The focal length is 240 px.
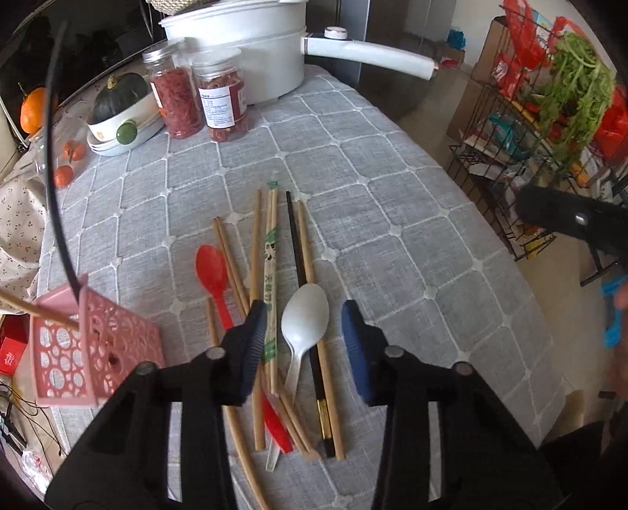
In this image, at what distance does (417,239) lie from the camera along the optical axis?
22.4cm

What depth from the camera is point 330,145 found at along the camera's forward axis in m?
0.287

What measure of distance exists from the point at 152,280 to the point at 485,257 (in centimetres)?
35.0

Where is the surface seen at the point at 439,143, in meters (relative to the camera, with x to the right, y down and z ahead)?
(0.549, -0.418, 0.798)

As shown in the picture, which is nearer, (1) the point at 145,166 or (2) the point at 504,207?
(1) the point at 145,166

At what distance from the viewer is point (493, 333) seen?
0.171m

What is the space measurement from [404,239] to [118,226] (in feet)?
1.060

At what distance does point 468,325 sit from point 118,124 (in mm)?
487

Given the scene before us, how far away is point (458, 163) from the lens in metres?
0.453

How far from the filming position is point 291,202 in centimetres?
24.3

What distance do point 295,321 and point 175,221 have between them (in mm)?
166

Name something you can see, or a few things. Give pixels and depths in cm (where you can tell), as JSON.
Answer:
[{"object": "white spoon", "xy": [304, 318], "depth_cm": 17.5}, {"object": "pink basket", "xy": [84, 345]}]

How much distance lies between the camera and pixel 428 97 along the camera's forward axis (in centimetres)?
98.5

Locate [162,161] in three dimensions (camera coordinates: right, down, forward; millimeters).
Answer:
(-193, -118, 276)

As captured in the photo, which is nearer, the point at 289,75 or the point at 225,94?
the point at 225,94

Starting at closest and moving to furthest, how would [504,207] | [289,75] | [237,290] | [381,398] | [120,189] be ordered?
[381,398]
[237,290]
[120,189]
[289,75]
[504,207]

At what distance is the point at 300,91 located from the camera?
0.351 metres

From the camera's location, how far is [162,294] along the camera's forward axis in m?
0.196
